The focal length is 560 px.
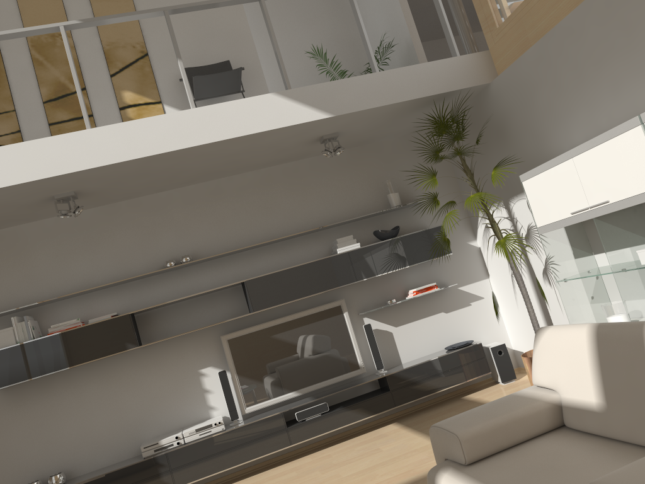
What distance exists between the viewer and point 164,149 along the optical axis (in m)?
4.26

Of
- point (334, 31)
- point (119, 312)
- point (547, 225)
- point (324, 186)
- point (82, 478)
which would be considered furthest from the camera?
point (334, 31)

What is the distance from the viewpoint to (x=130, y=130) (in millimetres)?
4225

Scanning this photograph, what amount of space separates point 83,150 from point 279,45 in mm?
3600

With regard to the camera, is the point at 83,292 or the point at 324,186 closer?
the point at 83,292

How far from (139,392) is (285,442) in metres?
1.37

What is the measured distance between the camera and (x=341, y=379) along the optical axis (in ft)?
17.3

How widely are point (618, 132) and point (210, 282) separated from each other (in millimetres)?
3564

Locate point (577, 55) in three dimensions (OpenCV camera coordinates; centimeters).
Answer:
(181, -132, 396)

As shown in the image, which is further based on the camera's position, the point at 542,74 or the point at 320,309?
the point at 320,309

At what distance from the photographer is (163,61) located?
217 inches

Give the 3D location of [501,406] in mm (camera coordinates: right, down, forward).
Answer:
(821, 757, 2569)

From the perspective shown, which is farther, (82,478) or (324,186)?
(324,186)

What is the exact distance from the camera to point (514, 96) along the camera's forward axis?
4.73 meters

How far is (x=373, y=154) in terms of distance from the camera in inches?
229

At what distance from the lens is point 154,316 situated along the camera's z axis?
16.7 ft

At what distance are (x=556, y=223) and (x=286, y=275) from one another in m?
2.33

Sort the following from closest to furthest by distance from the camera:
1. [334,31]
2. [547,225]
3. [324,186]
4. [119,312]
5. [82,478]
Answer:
[547,225] < [82,478] < [119,312] < [324,186] < [334,31]

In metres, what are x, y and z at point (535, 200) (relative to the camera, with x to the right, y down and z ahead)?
(1.59, -0.31, 4.18)

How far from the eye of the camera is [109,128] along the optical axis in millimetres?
4196

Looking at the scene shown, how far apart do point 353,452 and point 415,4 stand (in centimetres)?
719

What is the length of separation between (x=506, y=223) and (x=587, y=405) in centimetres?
321

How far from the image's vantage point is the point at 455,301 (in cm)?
575
